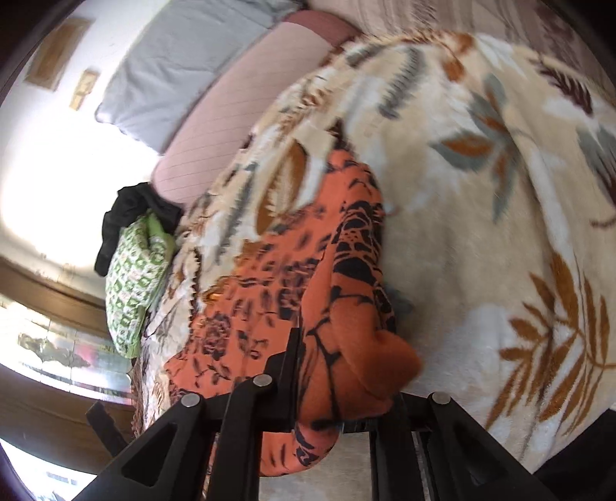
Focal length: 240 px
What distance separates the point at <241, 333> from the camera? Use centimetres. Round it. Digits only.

27

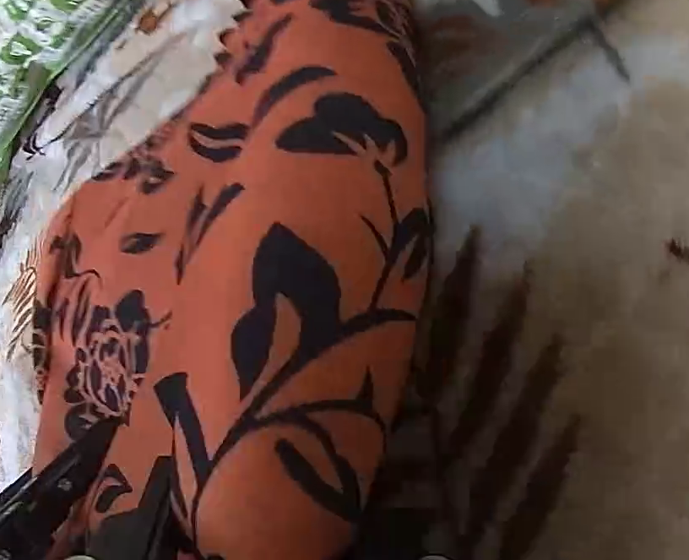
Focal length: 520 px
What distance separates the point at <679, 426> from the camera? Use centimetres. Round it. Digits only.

10

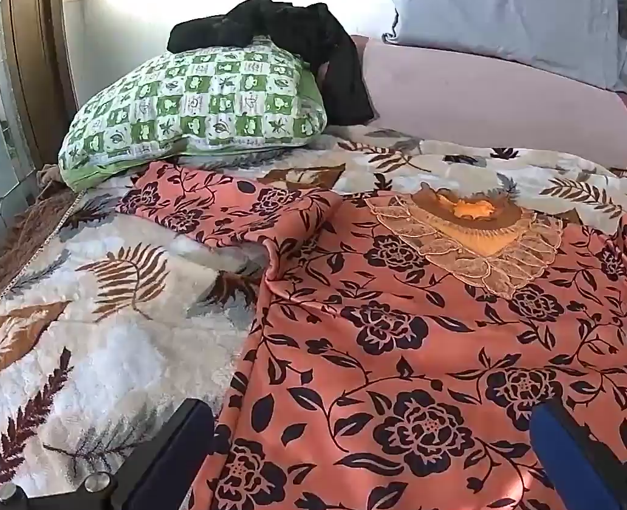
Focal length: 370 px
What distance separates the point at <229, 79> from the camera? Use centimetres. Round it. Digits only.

57

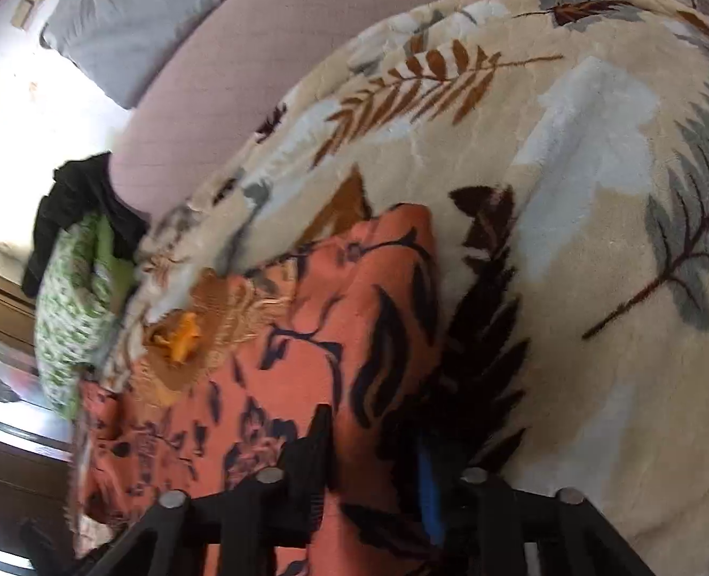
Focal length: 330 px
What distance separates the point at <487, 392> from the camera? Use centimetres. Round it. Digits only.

10

